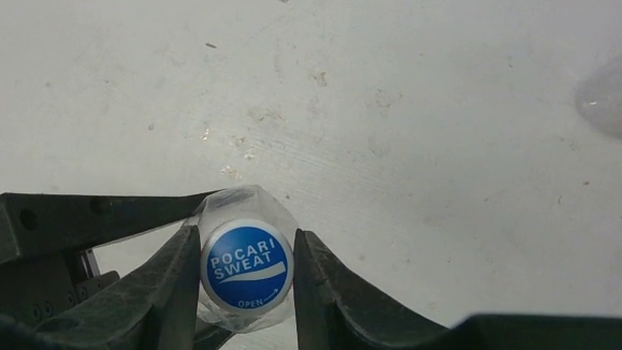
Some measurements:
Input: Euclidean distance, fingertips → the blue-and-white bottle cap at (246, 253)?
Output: 0.9 cm.
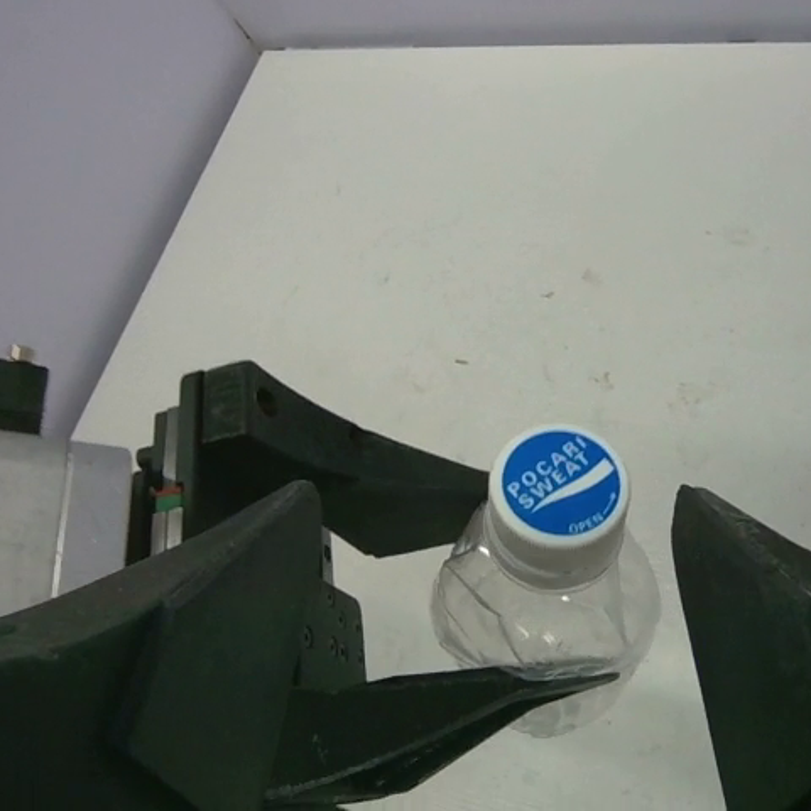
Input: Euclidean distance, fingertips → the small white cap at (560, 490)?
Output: 1.4 cm.
